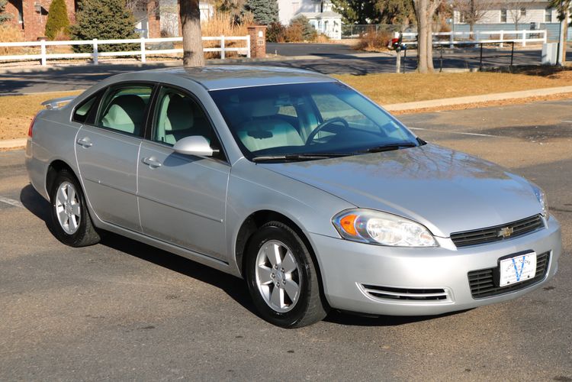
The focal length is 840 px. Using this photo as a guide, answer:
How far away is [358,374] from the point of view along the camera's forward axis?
4.68m

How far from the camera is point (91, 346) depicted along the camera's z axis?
5.13 metres

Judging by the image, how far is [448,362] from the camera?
4844 millimetres

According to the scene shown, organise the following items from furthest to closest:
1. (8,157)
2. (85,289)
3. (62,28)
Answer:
(62,28), (8,157), (85,289)

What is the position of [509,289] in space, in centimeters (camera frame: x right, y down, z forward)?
(138, 61, 517)

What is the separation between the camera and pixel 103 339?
5.24m

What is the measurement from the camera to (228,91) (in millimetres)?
6348

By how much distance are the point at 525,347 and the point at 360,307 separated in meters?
1.04

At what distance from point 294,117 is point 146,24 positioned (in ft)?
184

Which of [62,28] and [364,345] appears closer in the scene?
[364,345]

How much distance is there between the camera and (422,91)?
77.4ft

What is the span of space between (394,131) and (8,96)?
1689 centimetres

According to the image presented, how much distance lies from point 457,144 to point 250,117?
864 cm

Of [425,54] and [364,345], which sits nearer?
[364,345]

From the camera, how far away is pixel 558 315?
5.64 metres

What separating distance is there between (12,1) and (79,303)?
50.0m

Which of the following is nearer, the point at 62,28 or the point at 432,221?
the point at 432,221

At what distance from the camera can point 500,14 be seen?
75.2 metres

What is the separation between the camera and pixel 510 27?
228 feet

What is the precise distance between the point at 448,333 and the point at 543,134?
35.8ft

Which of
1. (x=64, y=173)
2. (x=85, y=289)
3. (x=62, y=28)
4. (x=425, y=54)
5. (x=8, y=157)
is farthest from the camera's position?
(x=62, y=28)

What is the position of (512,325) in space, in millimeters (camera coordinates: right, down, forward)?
(1473, 874, 5461)

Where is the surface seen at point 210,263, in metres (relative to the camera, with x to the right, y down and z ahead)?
(-0.54, 0.51, 6.00)
